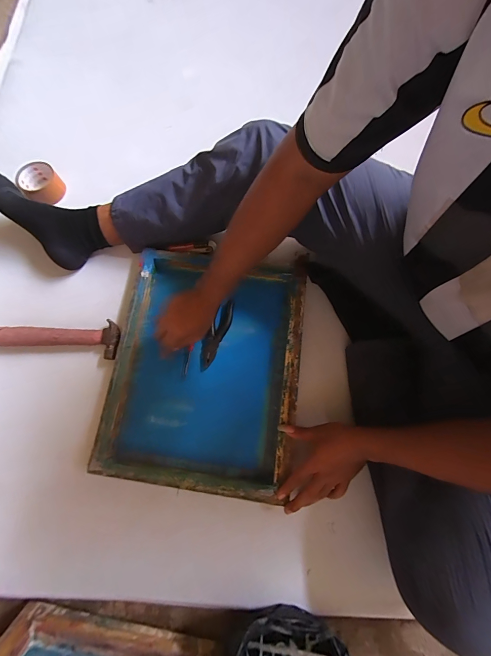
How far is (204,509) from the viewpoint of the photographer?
21.86 inches

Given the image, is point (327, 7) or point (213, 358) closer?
point (213, 358)

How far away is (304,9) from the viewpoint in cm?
108.9

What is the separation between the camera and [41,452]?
548 millimetres

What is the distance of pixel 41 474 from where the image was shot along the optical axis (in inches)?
20.97

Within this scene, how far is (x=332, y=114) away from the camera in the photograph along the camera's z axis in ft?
1.00

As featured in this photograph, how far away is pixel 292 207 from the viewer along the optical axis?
0.42m

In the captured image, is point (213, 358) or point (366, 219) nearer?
point (366, 219)

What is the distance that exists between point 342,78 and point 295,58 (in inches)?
48.09

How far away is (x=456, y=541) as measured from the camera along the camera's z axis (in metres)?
0.36

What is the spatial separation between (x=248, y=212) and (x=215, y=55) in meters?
0.98

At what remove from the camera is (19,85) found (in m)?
0.82

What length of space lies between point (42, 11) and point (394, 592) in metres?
1.63

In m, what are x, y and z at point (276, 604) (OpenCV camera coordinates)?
(0.051, 0.448, 0.479)

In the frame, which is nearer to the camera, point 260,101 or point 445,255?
point 445,255

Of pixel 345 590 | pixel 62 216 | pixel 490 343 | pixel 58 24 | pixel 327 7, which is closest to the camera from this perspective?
pixel 490 343

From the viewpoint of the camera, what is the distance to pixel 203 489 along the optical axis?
0.50 metres

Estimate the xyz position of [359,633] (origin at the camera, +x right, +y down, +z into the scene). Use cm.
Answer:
(19.2, 51.4, 49.7)

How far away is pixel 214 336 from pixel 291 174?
32.8cm

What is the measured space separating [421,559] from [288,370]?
0.31 meters

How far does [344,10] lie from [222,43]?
517 millimetres

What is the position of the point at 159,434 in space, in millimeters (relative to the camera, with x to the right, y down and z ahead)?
(-163, 200, 558)

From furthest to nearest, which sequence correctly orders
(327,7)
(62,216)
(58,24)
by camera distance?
(327,7)
(58,24)
(62,216)
